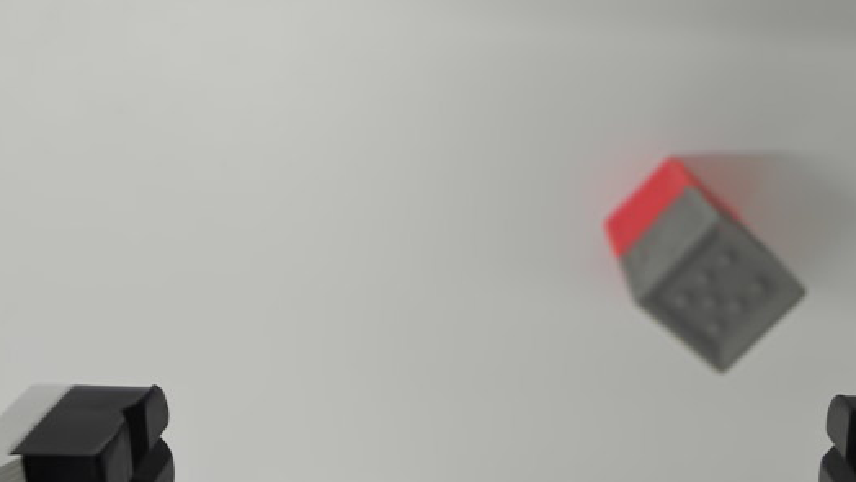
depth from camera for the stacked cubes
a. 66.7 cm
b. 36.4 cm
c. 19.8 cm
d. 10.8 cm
b. 36.4 cm
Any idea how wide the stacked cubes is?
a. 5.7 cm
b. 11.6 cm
a. 5.7 cm
